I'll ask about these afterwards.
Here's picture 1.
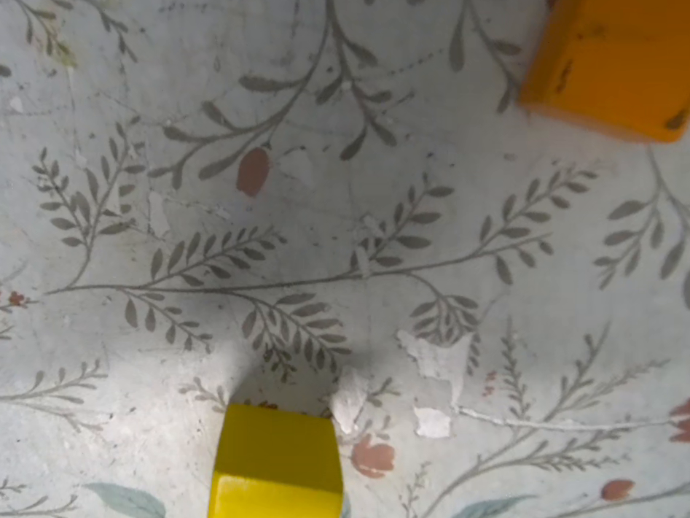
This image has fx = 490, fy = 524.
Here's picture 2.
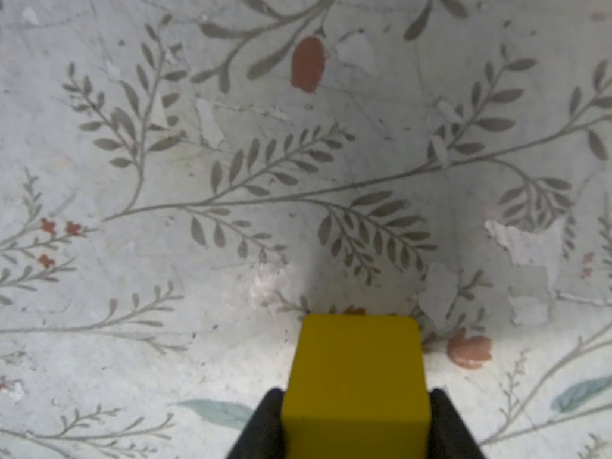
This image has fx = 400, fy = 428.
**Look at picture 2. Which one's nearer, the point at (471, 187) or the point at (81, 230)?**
It looks like the point at (471, 187) is nearer.

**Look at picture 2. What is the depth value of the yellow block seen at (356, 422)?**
82 mm from the camera.

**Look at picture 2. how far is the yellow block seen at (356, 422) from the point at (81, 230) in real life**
Around 80 mm.

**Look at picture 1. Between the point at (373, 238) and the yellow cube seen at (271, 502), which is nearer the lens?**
Going with the yellow cube seen at (271, 502).

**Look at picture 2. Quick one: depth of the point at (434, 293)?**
About 101 mm from the camera.

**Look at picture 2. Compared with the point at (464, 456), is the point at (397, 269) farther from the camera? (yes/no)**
Yes

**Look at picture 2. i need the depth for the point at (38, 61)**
Roughly 93 mm.

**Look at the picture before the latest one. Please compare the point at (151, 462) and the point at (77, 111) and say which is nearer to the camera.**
Should be the point at (77, 111).

